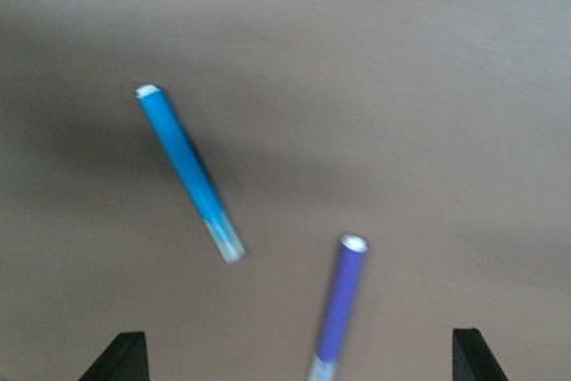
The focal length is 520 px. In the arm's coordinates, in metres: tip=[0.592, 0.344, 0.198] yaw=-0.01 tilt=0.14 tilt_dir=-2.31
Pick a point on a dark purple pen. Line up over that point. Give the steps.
Dark purple pen: at (338, 316)
Where the gripper would land: (341, 176)
Offset right in the picture ≈ -0.002 m
Offset up in the picture ≈ -0.099 m
Picture right, in the arm's axes = (cos(yaw), sin(yaw)) = (cos(-0.01), sin(-0.01)) = (1.000, -0.010)
Picture up, in the arm's axes = (-sin(yaw), cos(yaw)) = (0.010, 1.000)
Move = offset right · picture right + offset up · picture up = -0.002 · (1.000, -0.010) + (-0.099) · (0.010, 1.000) = (-0.003, -0.099) m
Goal = tip + move = (0.592, 0.344) + (-0.003, -0.099) = (0.589, 0.245) m
Distance to move = √((-0.003)² + (-0.099)²) = 0.099 m
Lined up to begin with (within 0.02 m)? 0.099 ≥ 0.02, so no
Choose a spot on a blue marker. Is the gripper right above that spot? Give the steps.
Blue marker: at (189, 171)
Where the gripper would land: (341, 176)
Offset right in the picture ≈ -0.101 m
Offset up in the picture ≈ 0.006 m
Picture right, in the arm's axes = (cos(yaw), sin(yaw)) = (cos(-0.01), sin(-0.01)) = (1.000, -0.010)
Picture up, in the arm's axes = (-sin(yaw), cos(yaw)) = (0.010, 1.000)
Move = offset right · picture right + offset up · picture up = -0.101 · (1.000, -0.010) + 0.006 · (0.010, 1.000) = (-0.101, 0.007) m
Goal = tip + move = (0.592, 0.344) + (-0.101, 0.007) = (0.491, 0.351) m
Distance to move = √((-0.101)² + 0.007²) = 0.101 m
Lined up (within 0.02 m)? 0.101 ≥ 0.02, so no
